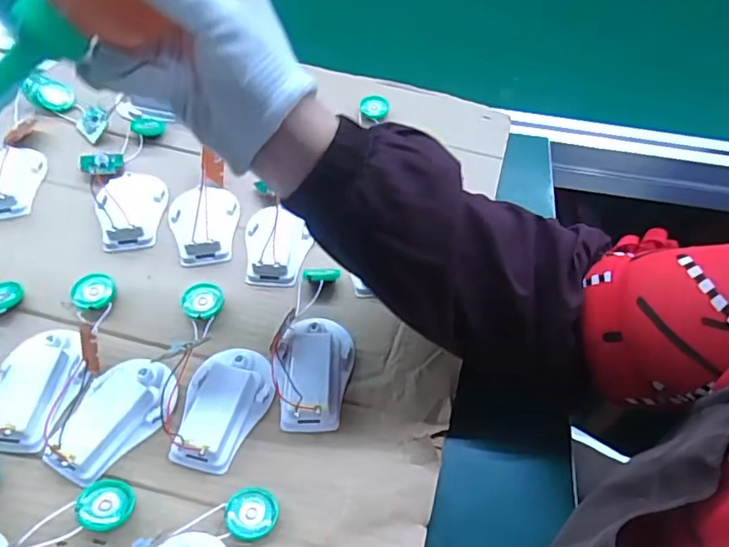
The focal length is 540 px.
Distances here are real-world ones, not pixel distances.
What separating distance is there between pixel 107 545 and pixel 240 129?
0.777ft

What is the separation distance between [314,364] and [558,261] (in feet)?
0.554

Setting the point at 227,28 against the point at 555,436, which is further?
the point at 555,436

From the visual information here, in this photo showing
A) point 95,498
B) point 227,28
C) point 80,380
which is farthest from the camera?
point 80,380

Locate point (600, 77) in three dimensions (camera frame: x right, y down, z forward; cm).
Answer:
(63.9, -52.9, 143.1)

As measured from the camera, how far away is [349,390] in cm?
36.5

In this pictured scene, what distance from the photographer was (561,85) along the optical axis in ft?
4.993

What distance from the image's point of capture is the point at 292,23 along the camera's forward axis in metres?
1.611

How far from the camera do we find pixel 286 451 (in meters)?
0.342

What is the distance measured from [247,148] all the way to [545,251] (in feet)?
0.574

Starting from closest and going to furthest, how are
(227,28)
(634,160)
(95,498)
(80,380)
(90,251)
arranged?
(227,28), (95,498), (80,380), (90,251), (634,160)

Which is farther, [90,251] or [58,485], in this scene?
[90,251]

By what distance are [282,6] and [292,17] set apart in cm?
5.1

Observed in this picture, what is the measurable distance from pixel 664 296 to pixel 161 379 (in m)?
0.305

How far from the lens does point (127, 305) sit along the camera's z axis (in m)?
0.403

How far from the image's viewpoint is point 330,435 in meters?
0.347

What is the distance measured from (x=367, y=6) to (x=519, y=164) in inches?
47.35

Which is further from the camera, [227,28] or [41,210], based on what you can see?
[41,210]

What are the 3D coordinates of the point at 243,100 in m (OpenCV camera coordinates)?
(-0.055, -0.080, 0.259)

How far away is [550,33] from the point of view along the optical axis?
139.5cm

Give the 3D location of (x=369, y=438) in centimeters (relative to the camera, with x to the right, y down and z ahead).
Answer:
(0.4, 10.5, 34.6)

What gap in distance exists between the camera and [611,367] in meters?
0.306

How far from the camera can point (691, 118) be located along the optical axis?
4.484 ft
